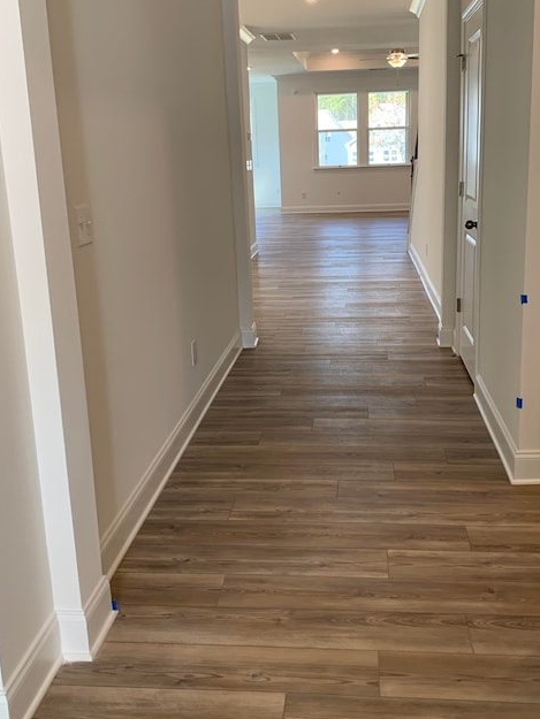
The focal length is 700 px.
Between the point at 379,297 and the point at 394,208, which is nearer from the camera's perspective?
the point at 379,297

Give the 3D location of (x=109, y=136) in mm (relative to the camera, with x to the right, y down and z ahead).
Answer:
(-549, -768, 2392)

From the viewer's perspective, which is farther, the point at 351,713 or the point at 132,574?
the point at 132,574

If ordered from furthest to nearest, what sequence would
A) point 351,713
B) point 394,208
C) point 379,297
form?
point 394,208, point 379,297, point 351,713

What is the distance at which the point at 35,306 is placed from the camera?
69.4 inches

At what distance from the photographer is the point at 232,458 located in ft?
10.7

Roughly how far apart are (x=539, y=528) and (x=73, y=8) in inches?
92.3

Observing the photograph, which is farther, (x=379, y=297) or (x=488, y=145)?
(x=379, y=297)

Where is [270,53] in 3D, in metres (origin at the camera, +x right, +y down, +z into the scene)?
(0.00, -4.49, 10.02)

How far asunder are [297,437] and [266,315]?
251cm

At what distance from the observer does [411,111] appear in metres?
12.5

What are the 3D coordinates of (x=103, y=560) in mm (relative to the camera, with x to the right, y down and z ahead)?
(-545, 657, 2361)

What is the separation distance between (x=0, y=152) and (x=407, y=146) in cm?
1194

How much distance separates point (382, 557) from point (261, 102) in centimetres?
1336

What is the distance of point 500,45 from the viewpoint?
301 centimetres

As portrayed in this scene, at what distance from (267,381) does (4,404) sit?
2622 mm

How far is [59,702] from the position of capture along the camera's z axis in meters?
1.89

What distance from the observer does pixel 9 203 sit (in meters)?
1.69

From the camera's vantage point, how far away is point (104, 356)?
2.37 m

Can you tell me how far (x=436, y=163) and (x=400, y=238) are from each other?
13.7 ft

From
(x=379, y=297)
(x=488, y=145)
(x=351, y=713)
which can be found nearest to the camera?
(x=351, y=713)

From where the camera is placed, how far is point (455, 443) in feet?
10.8

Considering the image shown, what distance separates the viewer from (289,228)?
11.4 meters
